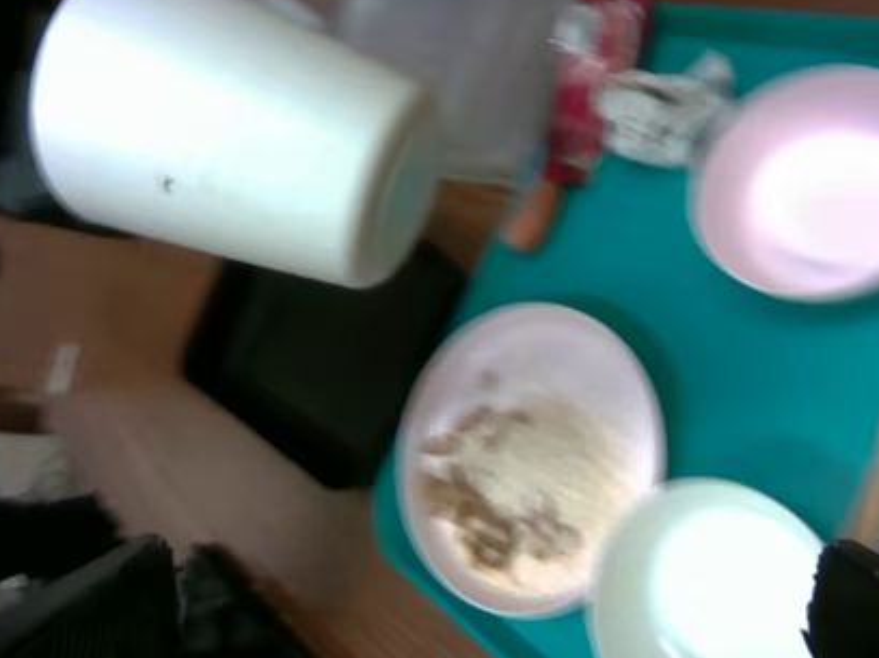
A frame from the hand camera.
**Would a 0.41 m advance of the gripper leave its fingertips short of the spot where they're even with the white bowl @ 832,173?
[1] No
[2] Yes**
[1] No

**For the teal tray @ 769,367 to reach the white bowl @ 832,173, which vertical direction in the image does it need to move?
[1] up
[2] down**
[1] up

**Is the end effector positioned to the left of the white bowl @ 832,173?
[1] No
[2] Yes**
[2] Yes

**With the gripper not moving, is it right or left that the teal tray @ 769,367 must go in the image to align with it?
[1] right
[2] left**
[2] left

